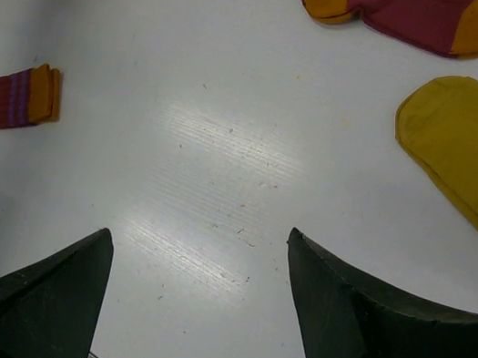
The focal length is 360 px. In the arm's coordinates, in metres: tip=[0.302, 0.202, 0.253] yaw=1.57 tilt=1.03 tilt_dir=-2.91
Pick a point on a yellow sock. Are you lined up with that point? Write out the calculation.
Yellow sock: pixel (445, 121)
Where the gripper would land if lowered straight down: (292, 236)
Error right in the picture: about 0.143 m
Error up in the picture: about 0.105 m
Picture right, in the arm's axes = (cos(yaw), sin(yaw)) = (cos(1.57), sin(1.57)) = (0.001, 1.000)
Picture up, in the arm's axes = (-sin(yaw), cos(yaw)) = (-1.000, 0.001)
Move = error right * picture right + error up * picture up = 0.143 * (0.001, 1.000) + 0.105 * (-1.000, 0.001) = (-0.105, 0.143) m
Goal = tip + move = (0.302, 0.202) + (-0.105, 0.143) = (0.197, 0.345) m
Distance to move = sqrt((-0.105)^2 + 0.143^2) = 0.177 m
Lined up (within 0.02 m)? 0.177 >= 0.02, so no
